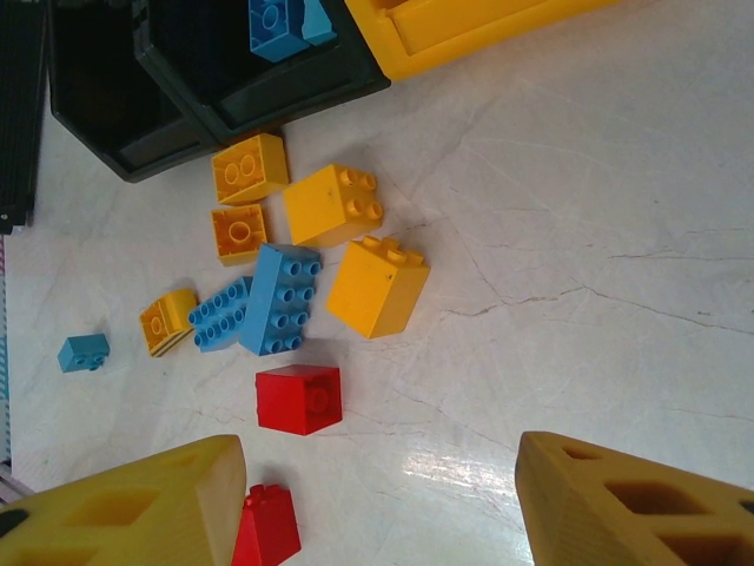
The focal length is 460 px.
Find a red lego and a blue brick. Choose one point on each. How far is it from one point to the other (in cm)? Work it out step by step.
Red lego: at (297, 395), depth ≈ 25.1 cm
Blue brick: at (286, 268), depth ≈ 25.7 cm
Offset in the image plane ≈ 7.0 cm
Depth offset = 25.7 - 25.1 = 0.6 cm
Straight-line distance = sqrt(offset in the image plane^2 + depth offset^2) = sqrt(7.0^2 + 0.6^2) = 7.0 cm
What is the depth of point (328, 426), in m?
0.264
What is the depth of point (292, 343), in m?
0.281
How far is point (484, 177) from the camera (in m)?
0.219
